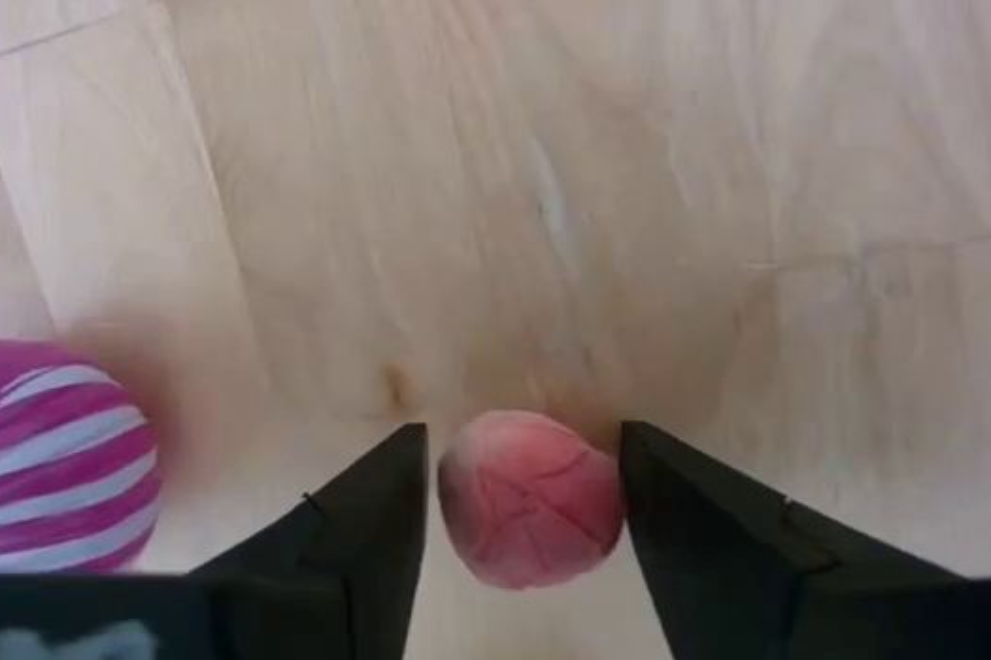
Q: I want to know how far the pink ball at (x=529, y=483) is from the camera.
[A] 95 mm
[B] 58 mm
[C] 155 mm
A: [A]
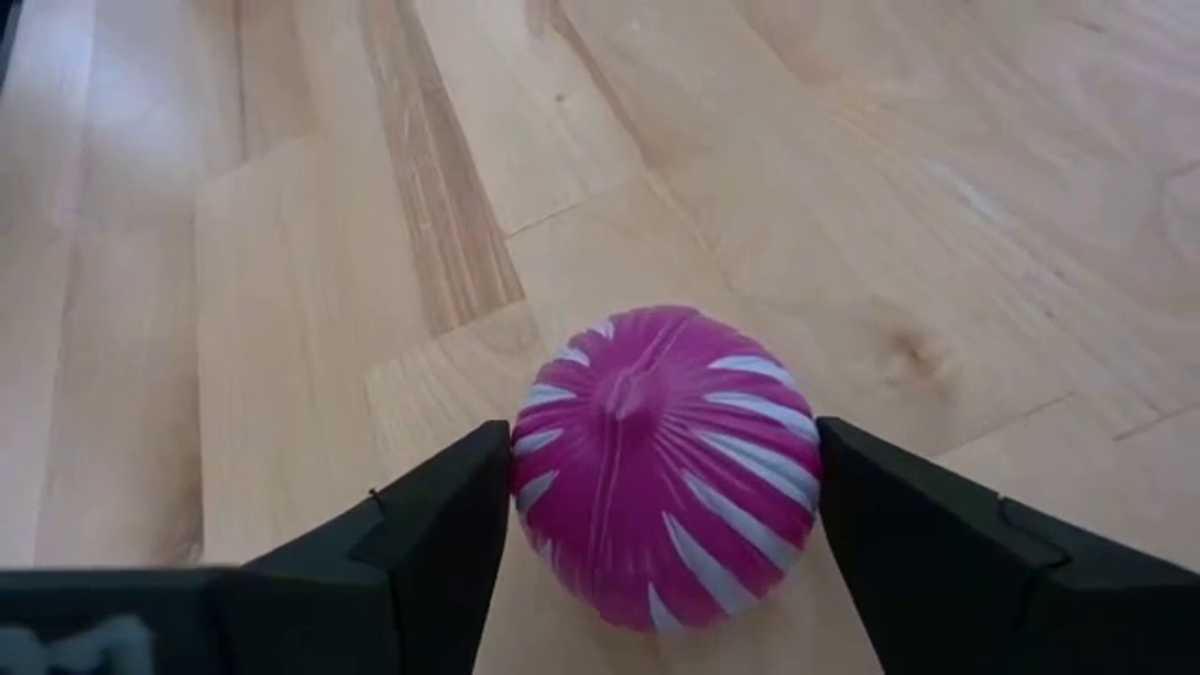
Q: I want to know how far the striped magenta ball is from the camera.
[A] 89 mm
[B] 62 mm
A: [A]
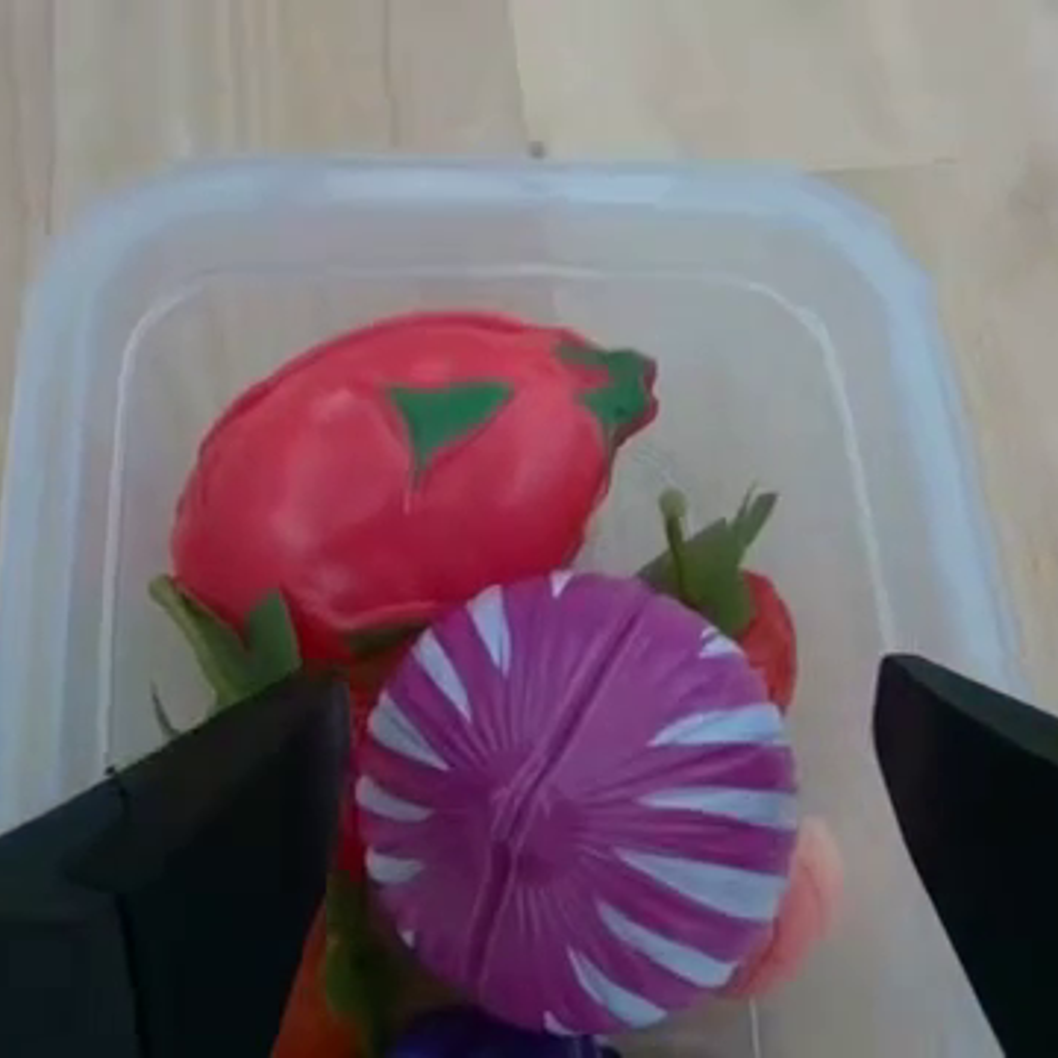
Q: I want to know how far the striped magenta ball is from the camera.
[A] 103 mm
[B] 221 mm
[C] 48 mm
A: [A]
